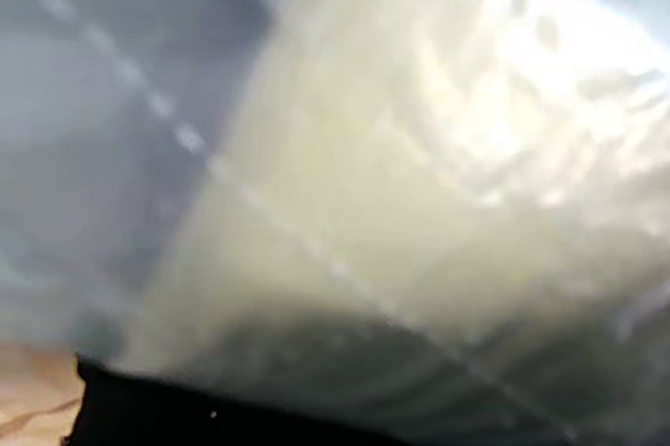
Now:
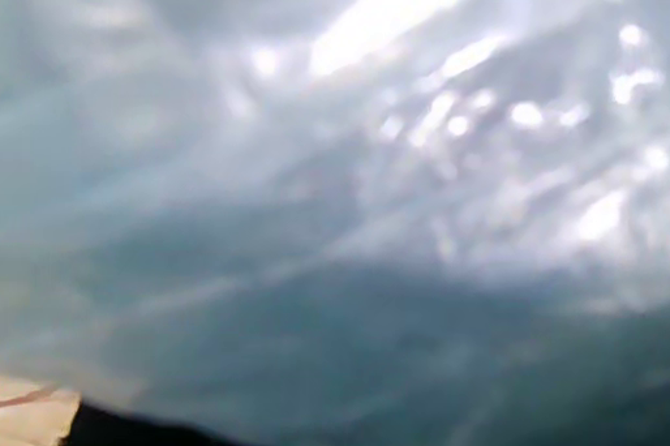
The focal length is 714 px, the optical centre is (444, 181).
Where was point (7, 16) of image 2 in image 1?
out of view
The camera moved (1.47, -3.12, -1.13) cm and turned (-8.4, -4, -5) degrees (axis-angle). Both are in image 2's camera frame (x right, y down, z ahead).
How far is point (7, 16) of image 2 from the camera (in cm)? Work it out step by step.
Match in image 1: out of view, so can't triangulate
Estimated depth: about 8.1 cm
